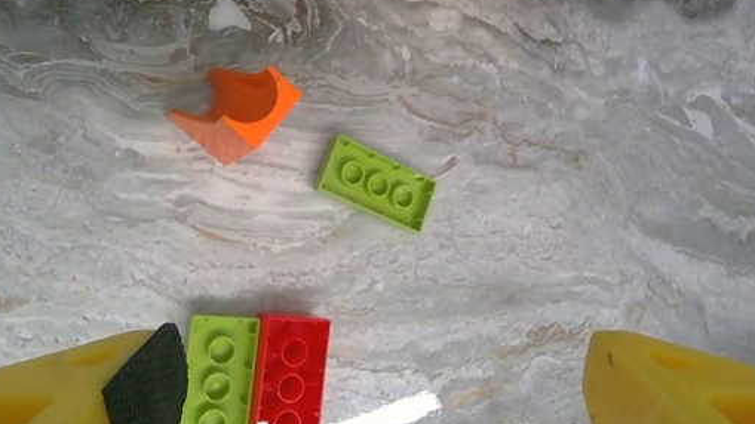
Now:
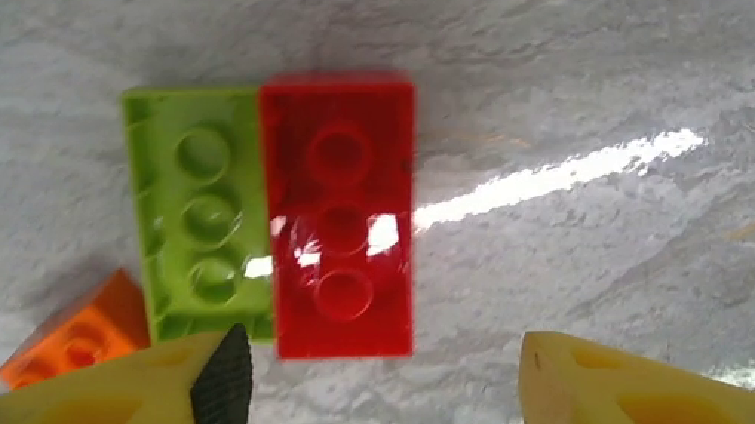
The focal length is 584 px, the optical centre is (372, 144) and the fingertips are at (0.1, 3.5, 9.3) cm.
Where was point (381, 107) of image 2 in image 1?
[315, 329]
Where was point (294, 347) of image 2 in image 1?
out of view
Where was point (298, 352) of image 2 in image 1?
out of view
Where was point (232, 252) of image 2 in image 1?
[225, 406]
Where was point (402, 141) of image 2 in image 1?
[322, 346]
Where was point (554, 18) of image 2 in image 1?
[377, 296]
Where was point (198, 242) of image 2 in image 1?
[211, 398]
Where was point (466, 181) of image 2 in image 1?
[336, 373]
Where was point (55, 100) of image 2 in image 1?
[138, 318]
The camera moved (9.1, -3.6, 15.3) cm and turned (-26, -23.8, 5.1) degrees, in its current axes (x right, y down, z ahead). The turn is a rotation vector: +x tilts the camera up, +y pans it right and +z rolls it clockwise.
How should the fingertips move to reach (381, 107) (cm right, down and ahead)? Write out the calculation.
In image 1: (315, 329)
Lens distortion: small
Corrected for the turn = (315, 329) rotated by (26, 23.8, -5.1) degrees = (571, 49)
Shift in x = 571 - 381 = 190 px
Pixels from centre = 571 - 372 = 199 px
Depth = (focal length * move right - pixels from centre * move ahead) / shift = (584 * 9.1 - 199 * 15.3) / 190 = (5314.4 - 3044.7) / 190 = 2269.7 / 190 = 11.9 cm
Right of the camera = (x - centre x) * depth / focal length = (381 - 372) * 11.9 / 584 = 0.2 cm
Down from the camera = (y - centre y) * depth / focal length = (107 - 144) * 11.9 / 584 = -0.8 cm
From the fingertips = (right, down, depth) - fingertips = (0.2, -0.8, 11.9) - (0.1, 3.5, 9.3) = (0.1, -4.3, 2.6) cm
Between the fingers? no
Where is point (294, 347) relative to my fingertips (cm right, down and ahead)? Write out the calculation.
In image 1: out of view, so can't triangulate
Estimated depth ~ 13.4 cm
Right of the camera = (x - centre x) * depth / focal length = (294 - 372) * 13.4 / 584 = -1.8 cm
Down from the camera = (y - centre y) * depth / focal length = (347 - 144) * 13.4 / 584 = 4.7 cm
From the fingertips = (right, down, depth) - fingertips = (-1.8, 4.7, 13.4) - (0.1, 3.5, 9.3) = (-1.9, 1.2, 4.1) cm
Between the fingers? no
